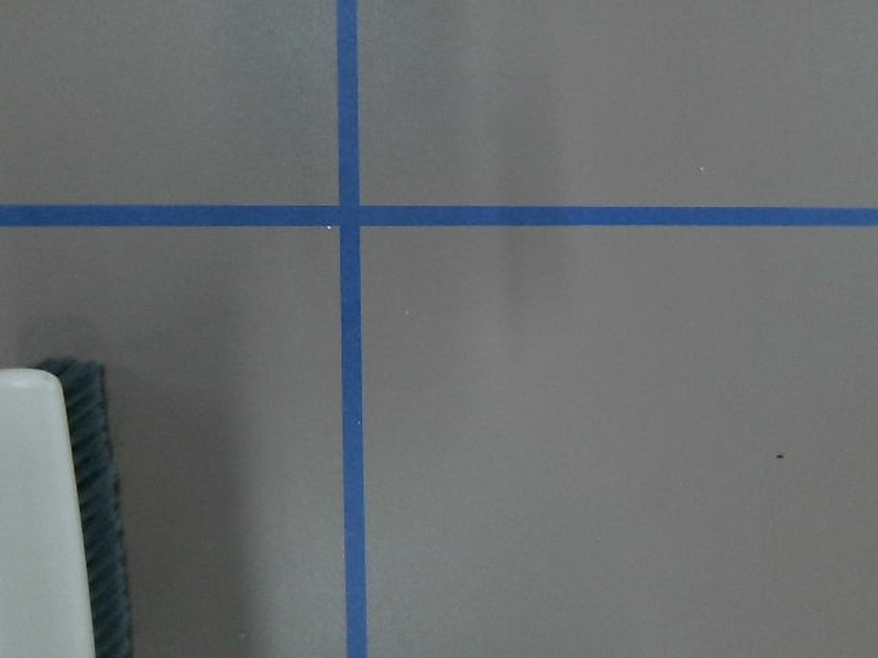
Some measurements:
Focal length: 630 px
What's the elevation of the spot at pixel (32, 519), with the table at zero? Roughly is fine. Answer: 53 mm
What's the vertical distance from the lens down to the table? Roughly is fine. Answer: 316 mm
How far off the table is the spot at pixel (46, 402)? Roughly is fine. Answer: 52 mm
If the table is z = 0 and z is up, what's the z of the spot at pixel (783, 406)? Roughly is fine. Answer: 0 mm
